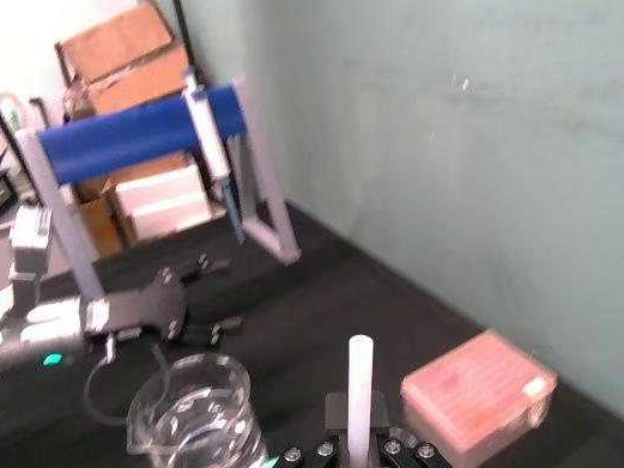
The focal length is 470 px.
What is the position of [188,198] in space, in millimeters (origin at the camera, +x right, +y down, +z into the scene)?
(-482, -141, 1864)

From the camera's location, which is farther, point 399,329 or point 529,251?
point 529,251

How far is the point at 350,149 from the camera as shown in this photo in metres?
1.19

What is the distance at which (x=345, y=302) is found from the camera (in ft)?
2.09

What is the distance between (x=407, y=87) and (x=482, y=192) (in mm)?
254

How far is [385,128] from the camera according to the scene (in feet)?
3.39

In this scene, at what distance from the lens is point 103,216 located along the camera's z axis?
219.1cm

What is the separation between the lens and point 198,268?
20.51 inches

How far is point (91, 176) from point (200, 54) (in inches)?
57.28

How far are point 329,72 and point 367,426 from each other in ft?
3.57

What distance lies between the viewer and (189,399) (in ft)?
1.35

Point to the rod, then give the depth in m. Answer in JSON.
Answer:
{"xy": [358, 402], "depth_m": 0.147}

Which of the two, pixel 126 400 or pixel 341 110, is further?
pixel 341 110

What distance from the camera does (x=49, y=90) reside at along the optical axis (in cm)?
234.3

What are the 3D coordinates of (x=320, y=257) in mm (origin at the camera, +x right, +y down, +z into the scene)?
(14, 38, 744)

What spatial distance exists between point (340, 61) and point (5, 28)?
6.168 ft

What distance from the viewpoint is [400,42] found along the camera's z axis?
894mm
